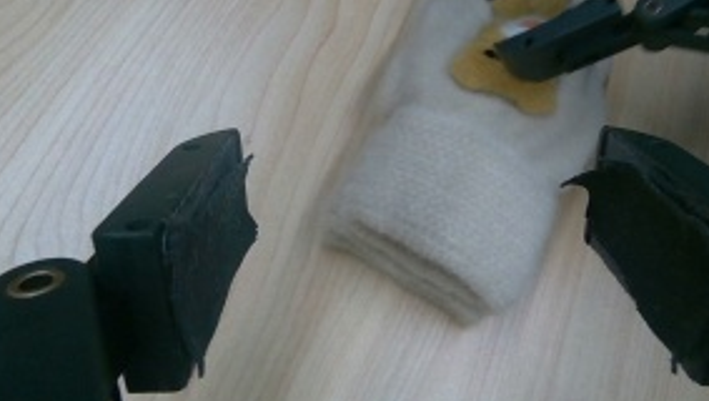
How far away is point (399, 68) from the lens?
8.92 inches

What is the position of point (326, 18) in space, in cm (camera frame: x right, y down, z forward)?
(-1.3, -8.7, 25.5)

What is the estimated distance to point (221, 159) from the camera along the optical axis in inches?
3.74

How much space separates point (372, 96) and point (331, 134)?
0.027 m

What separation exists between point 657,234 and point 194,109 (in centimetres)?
18.9

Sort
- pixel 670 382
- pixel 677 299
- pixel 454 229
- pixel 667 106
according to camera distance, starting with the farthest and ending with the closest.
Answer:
pixel 667 106 > pixel 670 382 > pixel 454 229 > pixel 677 299

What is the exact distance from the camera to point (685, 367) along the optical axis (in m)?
0.077

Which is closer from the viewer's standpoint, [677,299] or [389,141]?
[677,299]

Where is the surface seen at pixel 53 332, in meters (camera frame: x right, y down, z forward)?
(-0.034, 0.015, 0.064)

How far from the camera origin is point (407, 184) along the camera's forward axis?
0.199 m

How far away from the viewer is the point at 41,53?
224 mm

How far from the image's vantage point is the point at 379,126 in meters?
0.220

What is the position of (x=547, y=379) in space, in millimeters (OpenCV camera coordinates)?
(75, 69, 210)

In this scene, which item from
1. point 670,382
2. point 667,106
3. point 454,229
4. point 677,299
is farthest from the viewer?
point 667,106

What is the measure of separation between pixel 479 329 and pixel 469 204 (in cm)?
5.2

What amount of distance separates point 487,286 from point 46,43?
20.2 cm

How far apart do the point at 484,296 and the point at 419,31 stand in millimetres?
116

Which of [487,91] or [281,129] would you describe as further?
[281,129]

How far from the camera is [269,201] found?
21.7 centimetres

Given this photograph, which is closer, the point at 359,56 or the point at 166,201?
the point at 166,201

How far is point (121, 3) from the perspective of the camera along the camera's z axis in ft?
0.784

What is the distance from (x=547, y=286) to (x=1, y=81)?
23.4cm

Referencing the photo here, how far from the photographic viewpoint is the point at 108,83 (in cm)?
22.4
